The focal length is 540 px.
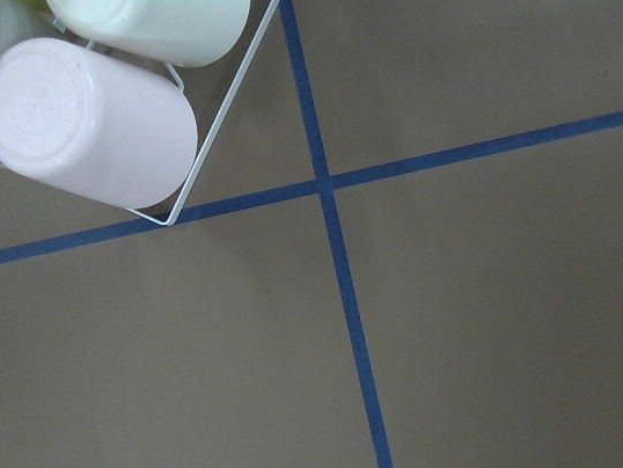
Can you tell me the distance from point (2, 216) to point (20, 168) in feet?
0.614

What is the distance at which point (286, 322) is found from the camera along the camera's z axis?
372 millimetres

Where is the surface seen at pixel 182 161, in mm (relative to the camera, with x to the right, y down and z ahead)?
(-68, -38, 282)

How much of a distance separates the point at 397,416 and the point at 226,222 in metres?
0.178

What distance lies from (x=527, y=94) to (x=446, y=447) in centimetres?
24.9

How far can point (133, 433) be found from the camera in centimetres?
37.2

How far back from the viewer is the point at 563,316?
36.8 centimetres

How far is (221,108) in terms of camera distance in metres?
0.366

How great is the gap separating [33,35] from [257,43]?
16.4 centimetres

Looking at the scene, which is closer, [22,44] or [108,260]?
[22,44]

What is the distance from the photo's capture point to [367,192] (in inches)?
14.71

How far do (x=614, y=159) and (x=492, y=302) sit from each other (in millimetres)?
129

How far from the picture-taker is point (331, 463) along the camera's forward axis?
0.368m

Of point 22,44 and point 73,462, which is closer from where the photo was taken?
point 22,44

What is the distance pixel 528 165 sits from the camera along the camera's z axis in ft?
1.220

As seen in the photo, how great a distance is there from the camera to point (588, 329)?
0.367 m

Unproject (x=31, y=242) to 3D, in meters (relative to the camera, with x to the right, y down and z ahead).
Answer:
(-0.197, 0.006, 0.378)

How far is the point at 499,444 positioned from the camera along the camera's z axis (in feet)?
1.202

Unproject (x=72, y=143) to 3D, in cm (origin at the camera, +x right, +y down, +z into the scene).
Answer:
(-9.6, -3.7, 21.6)

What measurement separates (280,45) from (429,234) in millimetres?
167

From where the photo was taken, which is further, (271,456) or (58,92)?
(271,456)
